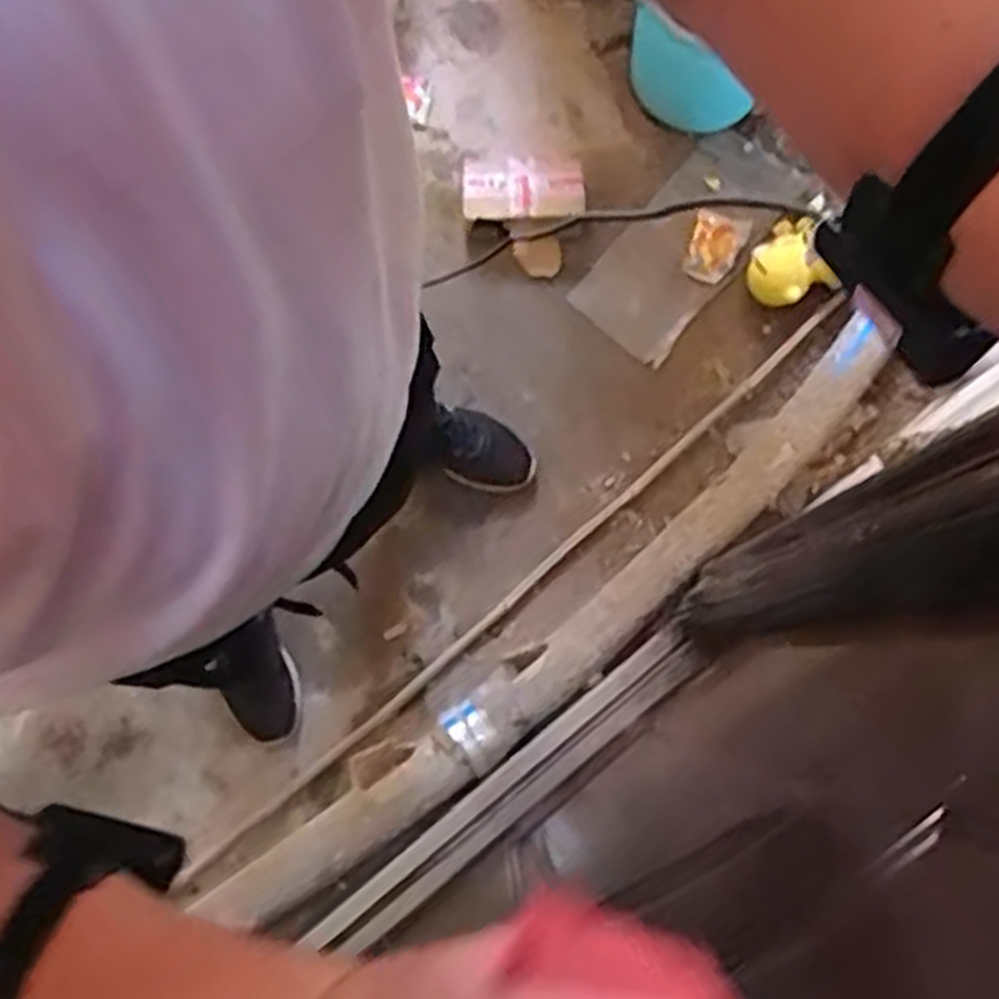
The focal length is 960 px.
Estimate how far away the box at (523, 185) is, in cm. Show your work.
Edge pixels: (461, 189), (584, 189)
Physical span ≈ 21.1 cm
Apparent span = 584 − 461 = 123 px
Depth = focal length × physical span / apparent span = 960 × 21.1 / 123 = 164.7 cm
